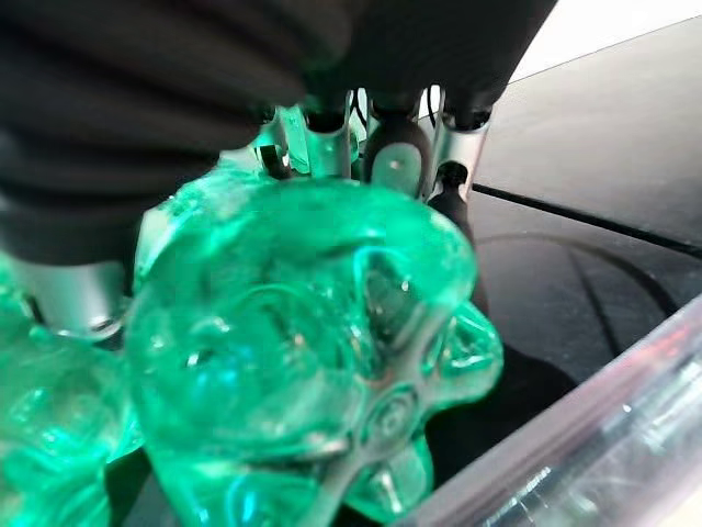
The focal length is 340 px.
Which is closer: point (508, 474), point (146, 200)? Point (146, 200)
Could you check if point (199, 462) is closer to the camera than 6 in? Yes
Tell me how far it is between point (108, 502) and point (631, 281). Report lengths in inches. 7.2 in
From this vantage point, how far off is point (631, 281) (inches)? 4.9 in
